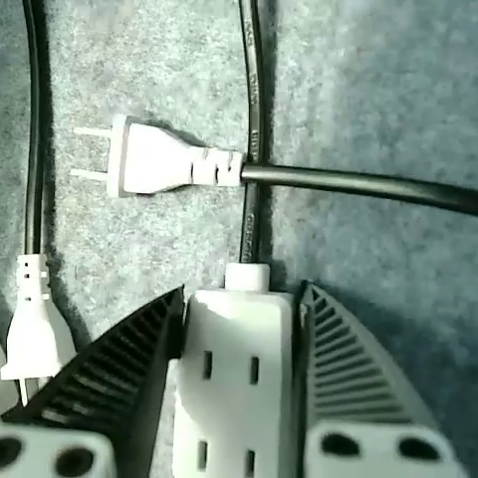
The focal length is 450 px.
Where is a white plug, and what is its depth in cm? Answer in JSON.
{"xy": [40, 346], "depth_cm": 16.9}
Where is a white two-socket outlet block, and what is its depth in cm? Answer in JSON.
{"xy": [232, 415], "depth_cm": 12.5}
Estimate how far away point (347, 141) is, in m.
0.134
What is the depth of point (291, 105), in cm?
13.9
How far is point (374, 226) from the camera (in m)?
0.133
